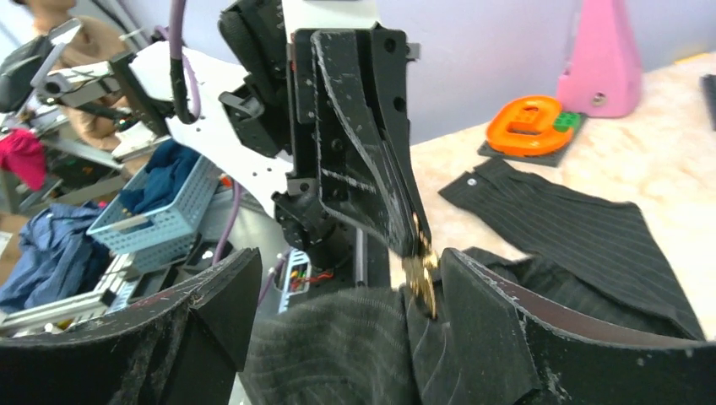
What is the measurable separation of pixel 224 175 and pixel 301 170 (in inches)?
27.82

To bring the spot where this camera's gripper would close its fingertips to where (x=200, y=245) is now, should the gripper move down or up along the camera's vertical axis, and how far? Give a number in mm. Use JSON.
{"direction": "down", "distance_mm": 58}

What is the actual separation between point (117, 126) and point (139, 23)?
0.71 m

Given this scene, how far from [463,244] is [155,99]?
0.45m

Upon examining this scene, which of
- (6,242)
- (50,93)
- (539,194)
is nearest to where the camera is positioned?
(539,194)

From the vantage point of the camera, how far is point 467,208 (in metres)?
0.54

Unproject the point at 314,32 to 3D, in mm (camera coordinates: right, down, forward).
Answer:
(-23, -89, 187)

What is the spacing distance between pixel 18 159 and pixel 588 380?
3181 mm

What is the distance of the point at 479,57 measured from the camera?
0.67m

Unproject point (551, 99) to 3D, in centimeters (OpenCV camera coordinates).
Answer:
(32.5, -17.6, 60.9)

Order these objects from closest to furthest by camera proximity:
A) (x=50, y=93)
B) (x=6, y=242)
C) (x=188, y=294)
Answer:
(x=188, y=294) → (x=50, y=93) → (x=6, y=242)

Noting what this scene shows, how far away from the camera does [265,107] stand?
0.31 meters

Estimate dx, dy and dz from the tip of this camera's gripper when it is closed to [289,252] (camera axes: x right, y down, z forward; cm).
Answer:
(-11.2, 5.9, 46.4)

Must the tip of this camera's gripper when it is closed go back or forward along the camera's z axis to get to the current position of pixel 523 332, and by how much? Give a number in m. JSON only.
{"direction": "back", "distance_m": 0.069}

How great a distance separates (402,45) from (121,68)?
39.0 centimetres

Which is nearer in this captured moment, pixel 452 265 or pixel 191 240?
pixel 452 265

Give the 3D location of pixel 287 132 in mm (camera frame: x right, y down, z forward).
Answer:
(-63, -65, 327)

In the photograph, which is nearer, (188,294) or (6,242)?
(188,294)

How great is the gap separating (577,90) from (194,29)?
25.51 inches

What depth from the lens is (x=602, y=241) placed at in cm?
42.1

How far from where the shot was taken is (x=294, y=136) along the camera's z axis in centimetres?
21.9

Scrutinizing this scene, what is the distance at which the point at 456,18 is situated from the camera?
0.62 meters

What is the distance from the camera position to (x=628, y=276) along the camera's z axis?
1.239ft

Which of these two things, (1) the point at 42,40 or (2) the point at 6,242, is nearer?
(1) the point at 42,40

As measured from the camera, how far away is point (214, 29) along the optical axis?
631 mm

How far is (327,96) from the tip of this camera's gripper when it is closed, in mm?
95

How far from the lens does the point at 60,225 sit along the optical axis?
3.366ft
